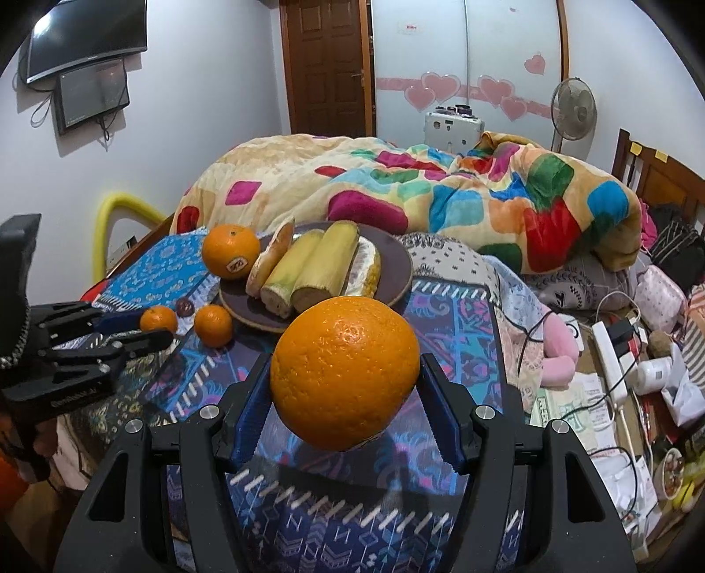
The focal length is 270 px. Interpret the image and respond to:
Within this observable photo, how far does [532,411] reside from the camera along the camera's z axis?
0.30 metres

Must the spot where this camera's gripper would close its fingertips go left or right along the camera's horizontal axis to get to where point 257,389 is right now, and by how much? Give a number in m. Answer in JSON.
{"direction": "left", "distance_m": 0.031}

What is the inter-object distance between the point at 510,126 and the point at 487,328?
204.0cm

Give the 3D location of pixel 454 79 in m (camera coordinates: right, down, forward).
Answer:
(0.776, -1.499, 1.361)

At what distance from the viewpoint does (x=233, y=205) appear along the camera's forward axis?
601 mm

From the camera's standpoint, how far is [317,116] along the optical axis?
7.556 feet

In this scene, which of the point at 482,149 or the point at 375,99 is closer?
the point at 482,149

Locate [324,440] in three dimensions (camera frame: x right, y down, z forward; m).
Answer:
(-0.007, 0.051, 0.084)

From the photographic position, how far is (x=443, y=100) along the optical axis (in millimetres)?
1497

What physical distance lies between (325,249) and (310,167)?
0.51 m

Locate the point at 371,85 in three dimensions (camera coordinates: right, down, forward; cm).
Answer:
(19.0, -147.1, 152.9)

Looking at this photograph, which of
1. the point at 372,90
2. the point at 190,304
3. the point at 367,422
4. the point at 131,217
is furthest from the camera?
the point at 372,90

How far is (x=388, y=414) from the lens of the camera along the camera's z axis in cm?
8.5

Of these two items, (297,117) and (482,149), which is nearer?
(482,149)

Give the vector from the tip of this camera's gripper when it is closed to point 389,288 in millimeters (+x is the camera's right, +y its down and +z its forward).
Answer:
(39, -40, 110)

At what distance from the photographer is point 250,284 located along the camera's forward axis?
0.22 meters

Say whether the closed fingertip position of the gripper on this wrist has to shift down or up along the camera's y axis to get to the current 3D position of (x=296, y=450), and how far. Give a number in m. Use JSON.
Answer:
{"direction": "down", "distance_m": 0.061}

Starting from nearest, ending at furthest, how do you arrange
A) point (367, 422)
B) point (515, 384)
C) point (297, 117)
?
point (367, 422), point (515, 384), point (297, 117)

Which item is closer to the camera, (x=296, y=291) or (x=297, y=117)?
(x=296, y=291)

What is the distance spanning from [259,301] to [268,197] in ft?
1.35

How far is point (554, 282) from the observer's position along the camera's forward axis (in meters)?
0.45

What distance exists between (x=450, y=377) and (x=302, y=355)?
136 mm

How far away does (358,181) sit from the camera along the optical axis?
533 millimetres

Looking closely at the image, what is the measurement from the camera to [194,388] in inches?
7.17

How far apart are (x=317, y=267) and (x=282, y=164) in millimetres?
635

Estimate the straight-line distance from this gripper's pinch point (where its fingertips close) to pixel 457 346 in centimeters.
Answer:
11.5

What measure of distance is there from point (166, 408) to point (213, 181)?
2.333 ft
